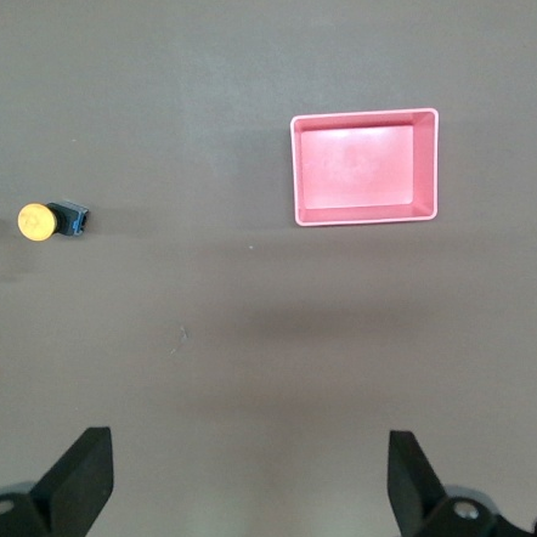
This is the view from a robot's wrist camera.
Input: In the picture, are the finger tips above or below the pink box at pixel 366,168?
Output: below
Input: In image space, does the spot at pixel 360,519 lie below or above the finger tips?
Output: below
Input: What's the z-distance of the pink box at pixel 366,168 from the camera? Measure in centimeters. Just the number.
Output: 53.6
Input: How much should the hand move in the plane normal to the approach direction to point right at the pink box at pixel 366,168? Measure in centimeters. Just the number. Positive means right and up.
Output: (10.6, 13.3)
